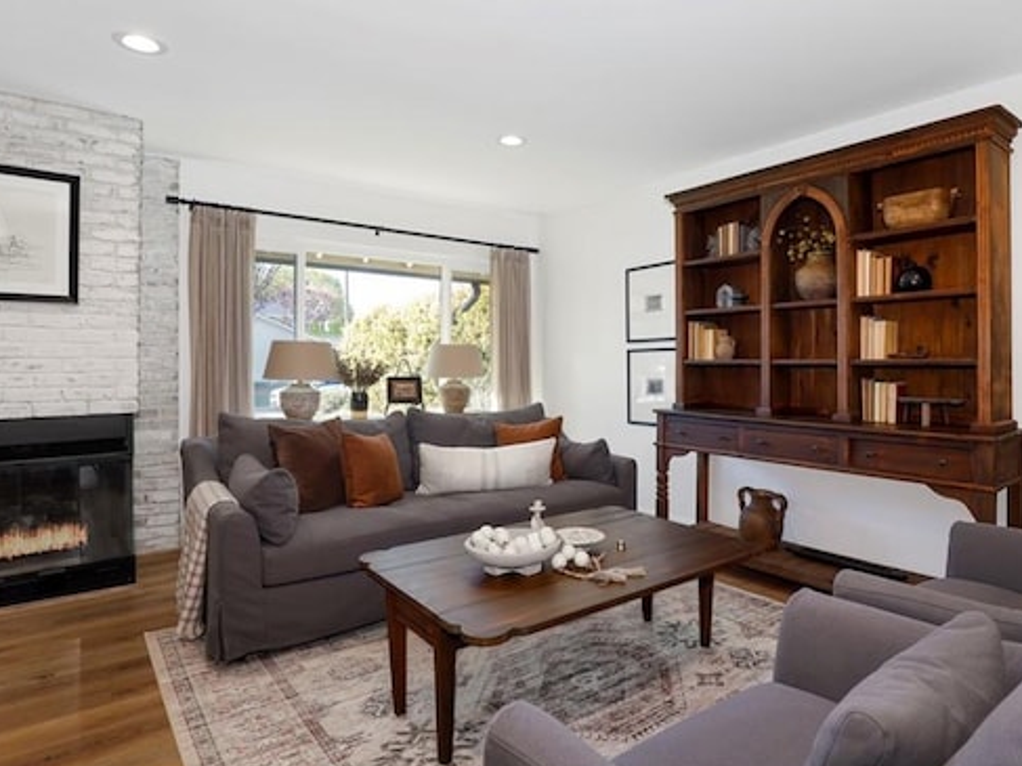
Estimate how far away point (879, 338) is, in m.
3.277
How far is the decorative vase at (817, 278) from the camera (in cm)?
351.6
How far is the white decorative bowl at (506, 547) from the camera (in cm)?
222.9
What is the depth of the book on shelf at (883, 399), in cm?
323.6
